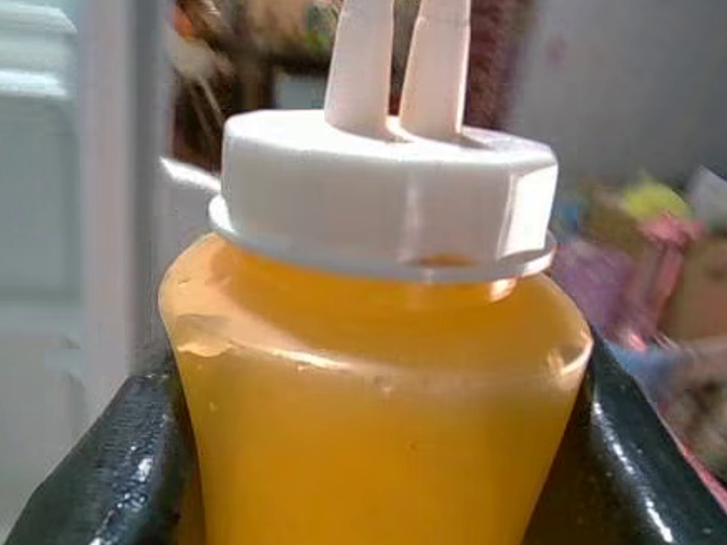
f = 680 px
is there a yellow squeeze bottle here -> yes
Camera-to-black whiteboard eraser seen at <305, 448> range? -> not in view
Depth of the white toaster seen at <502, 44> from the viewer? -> white toaster not found
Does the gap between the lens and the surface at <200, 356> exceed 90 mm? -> no
